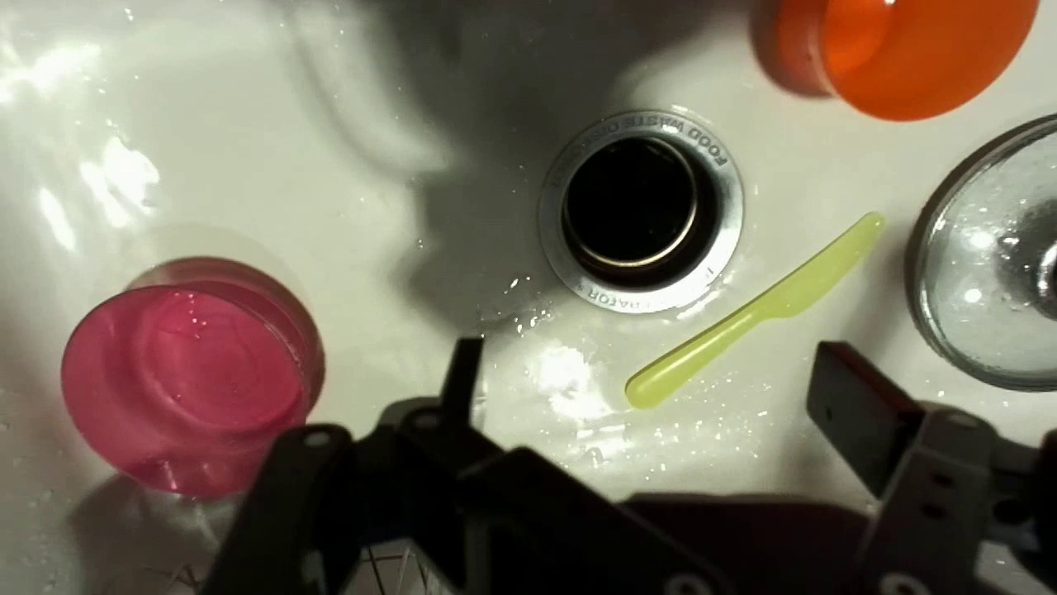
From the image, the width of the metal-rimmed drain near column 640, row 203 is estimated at 0.113 m.
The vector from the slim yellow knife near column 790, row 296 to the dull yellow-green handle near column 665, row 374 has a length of 0.084 m.
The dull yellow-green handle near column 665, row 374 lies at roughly 0.365 m from the camera.
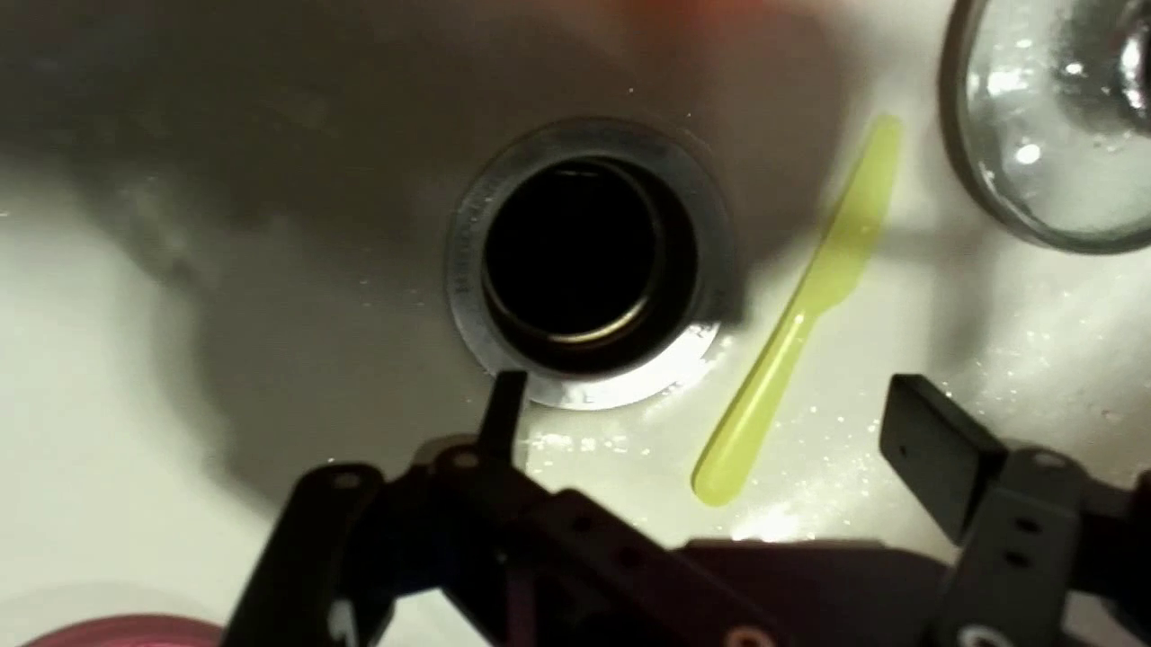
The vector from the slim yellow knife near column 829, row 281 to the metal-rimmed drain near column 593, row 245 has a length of 0.100 m.
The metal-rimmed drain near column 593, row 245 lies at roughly 0.254 m from the camera.
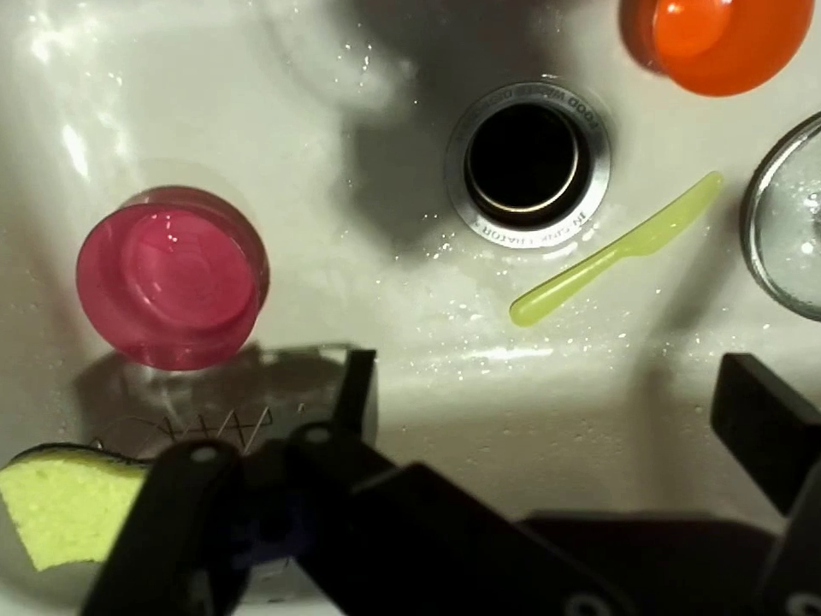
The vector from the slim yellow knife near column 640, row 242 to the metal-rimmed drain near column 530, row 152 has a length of 0.102 m.
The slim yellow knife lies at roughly 0.446 m from the camera.
